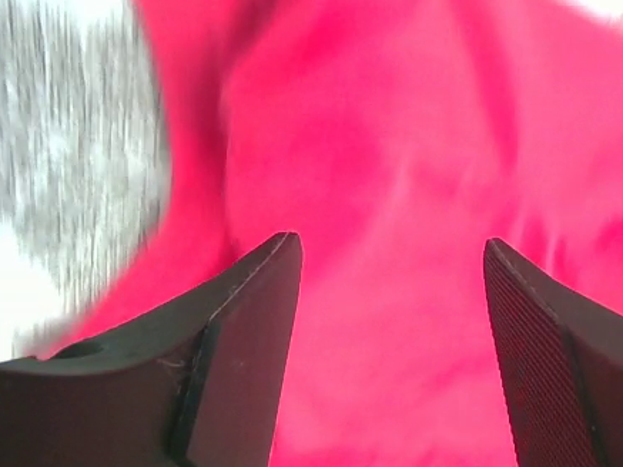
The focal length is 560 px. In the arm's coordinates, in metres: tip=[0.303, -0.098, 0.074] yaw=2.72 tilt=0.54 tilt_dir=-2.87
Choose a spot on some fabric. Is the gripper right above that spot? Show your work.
Fabric: at (379, 94)
Spot straight below the gripper: (319, 153)
Gap right in the picture ≈ 0.023 m
Gap up in the picture ≈ 0.018 m
Picture right, in the arm's axes = (cos(yaw), sin(yaw)) = (cos(2.72), sin(2.72)) = (-0.912, 0.409)
Picture up, in the arm's axes = (-sin(yaw), cos(yaw)) = (-0.409, -0.912)
Move = gap right · picture right + gap up · picture up = 0.023 · (-0.912, 0.409) + 0.018 · (-0.409, -0.912) = (-0.028, -0.007) m
Target = tip + move = (0.303, -0.098) + (-0.028, -0.007) = (0.275, -0.105) m
Length of the move = √((-0.028)² + (-0.007)²) = 0.029 m
Lined up (within 0.02 m)? 0.029 ≥ 0.02, so no
